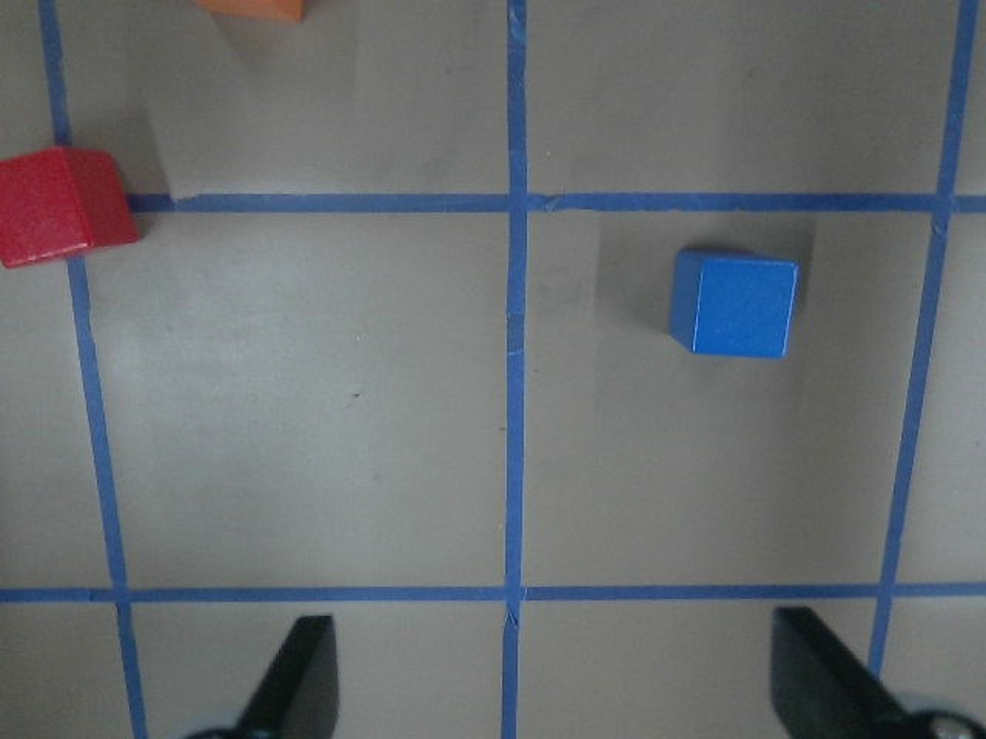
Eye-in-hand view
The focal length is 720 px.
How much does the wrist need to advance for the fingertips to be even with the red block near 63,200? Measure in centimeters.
20.0 centimeters.
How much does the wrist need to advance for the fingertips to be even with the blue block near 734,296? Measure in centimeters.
21.1 centimeters.
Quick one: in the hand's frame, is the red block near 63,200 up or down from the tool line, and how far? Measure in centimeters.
The gripper's vertical error to the red block near 63,200, expressed in its own frame, is 11.8 centimeters up.
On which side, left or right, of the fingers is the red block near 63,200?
Should be left.
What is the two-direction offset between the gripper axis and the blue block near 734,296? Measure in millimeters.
Move 107 millimeters to the right and 72 millimeters up.
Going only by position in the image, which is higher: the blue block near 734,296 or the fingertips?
In the image, the blue block near 734,296 appears higher than the fingertips.
